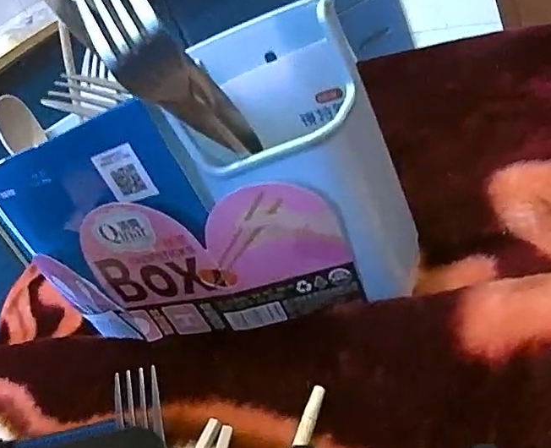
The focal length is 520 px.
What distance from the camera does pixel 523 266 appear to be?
0.200 m

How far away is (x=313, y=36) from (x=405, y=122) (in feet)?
0.461

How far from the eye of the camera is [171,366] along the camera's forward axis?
225 millimetres

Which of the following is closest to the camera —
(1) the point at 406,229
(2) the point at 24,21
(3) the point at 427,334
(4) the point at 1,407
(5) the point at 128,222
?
(3) the point at 427,334

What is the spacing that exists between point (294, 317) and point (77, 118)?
0.161 m

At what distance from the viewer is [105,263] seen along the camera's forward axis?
21.8 centimetres

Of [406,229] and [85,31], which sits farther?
[406,229]

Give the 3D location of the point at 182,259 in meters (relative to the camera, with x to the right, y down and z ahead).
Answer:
(-0.037, 0.013, 0.204)

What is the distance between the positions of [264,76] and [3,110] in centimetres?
15.4

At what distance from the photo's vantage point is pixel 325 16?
0.178 m

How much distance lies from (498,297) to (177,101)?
0.128 meters

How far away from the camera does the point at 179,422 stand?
0.193 meters

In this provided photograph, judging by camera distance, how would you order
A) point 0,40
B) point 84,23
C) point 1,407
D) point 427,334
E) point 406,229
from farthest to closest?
point 0,40 > point 1,407 > point 406,229 > point 427,334 > point 84,23

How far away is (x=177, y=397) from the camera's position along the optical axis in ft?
0.673

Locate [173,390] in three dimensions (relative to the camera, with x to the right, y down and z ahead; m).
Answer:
(-0.045, 0.068, 0.211)

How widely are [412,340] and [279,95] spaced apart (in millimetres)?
119

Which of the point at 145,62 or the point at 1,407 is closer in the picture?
the point at 145,62

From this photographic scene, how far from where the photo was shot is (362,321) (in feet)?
0.624

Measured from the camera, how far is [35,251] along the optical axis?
245 millimetres

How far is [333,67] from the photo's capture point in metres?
0.207

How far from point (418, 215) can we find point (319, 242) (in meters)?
0.076

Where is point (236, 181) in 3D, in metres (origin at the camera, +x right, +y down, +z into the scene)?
(-0.014, -0.015, 0.182)

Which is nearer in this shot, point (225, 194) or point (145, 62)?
point (145, 62)
